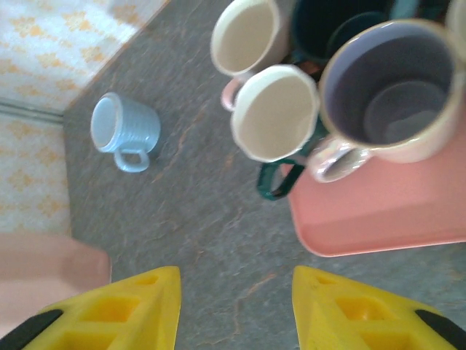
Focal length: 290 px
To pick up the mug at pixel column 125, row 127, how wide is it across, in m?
It's about 0.119 m across.
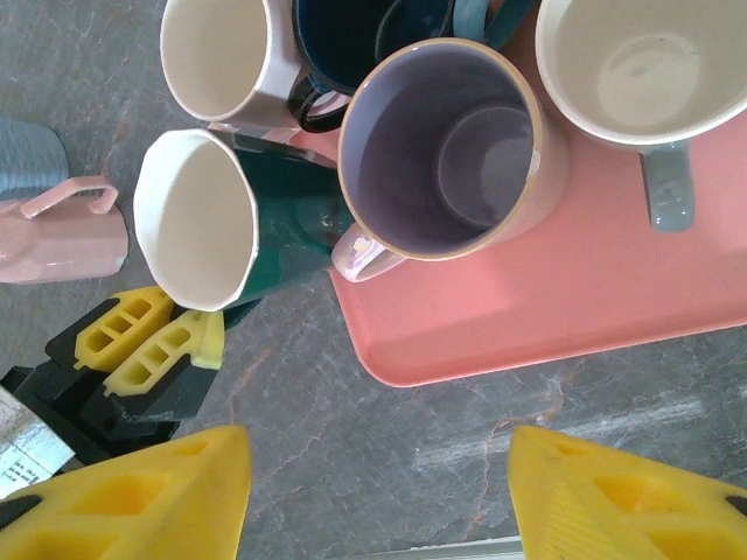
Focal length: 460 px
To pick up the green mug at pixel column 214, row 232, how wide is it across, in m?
It's about 0.100 m across.
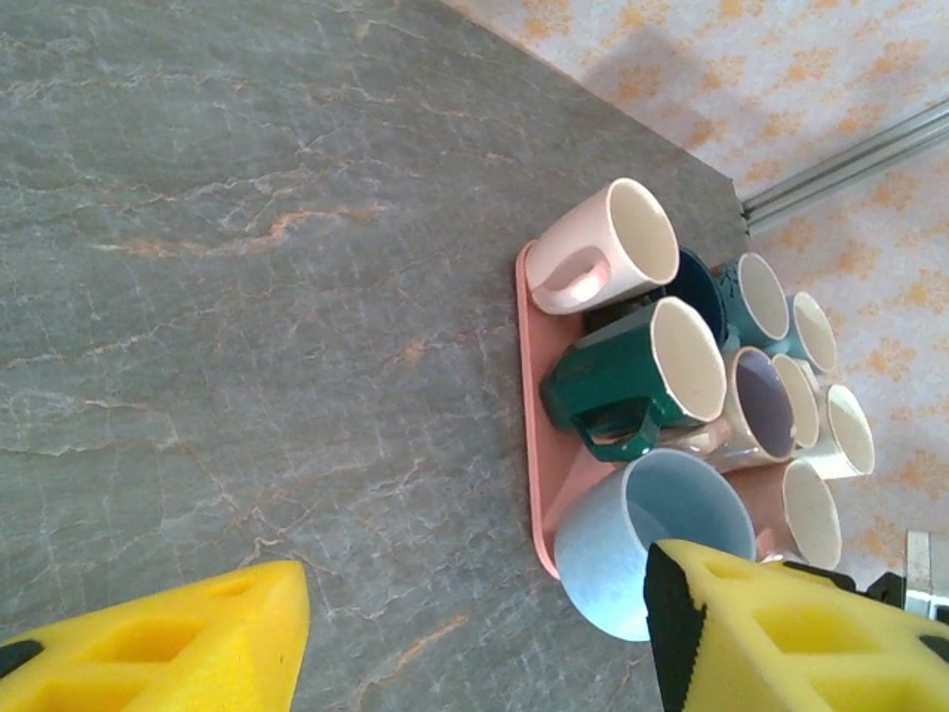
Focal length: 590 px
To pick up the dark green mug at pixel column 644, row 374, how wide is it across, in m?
It's about 0.080 m across.
